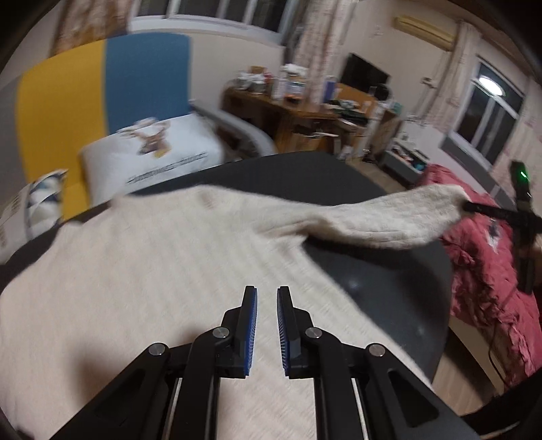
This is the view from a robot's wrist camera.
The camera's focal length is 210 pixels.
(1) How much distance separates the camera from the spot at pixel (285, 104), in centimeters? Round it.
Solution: 94
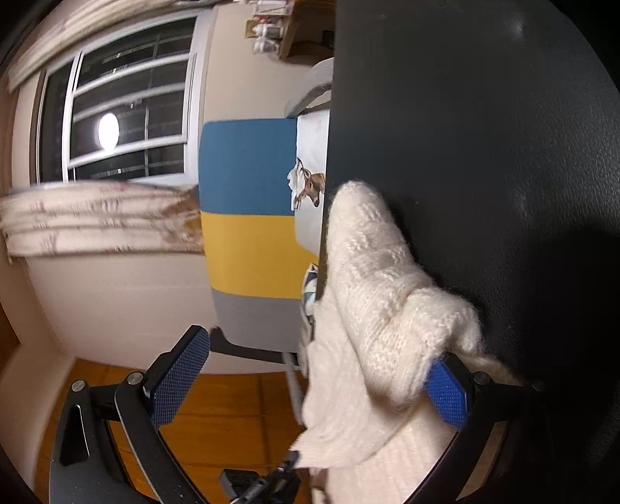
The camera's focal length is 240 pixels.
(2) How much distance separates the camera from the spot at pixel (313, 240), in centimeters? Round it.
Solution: 76
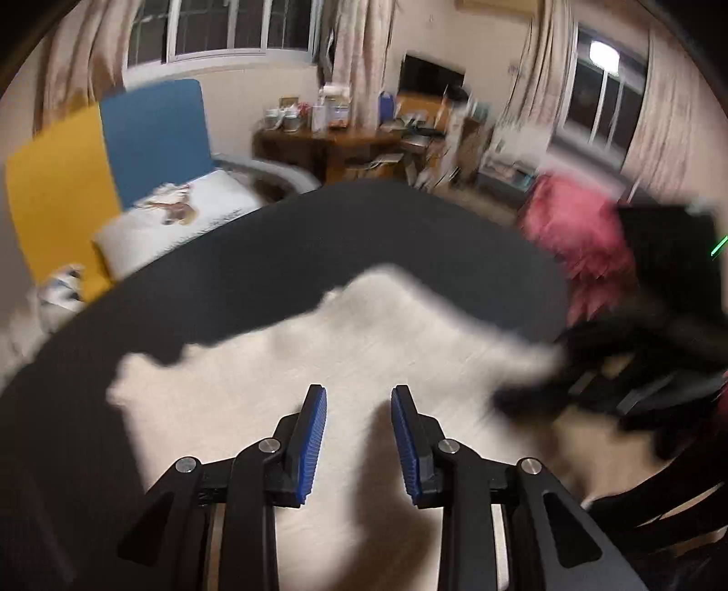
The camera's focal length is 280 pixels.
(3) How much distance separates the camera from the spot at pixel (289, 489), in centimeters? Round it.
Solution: 6
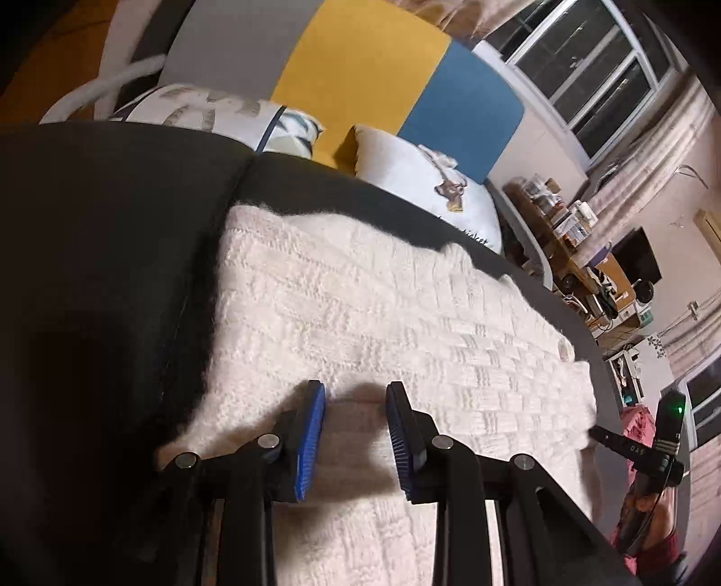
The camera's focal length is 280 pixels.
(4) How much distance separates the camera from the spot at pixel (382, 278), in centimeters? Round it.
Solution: 19
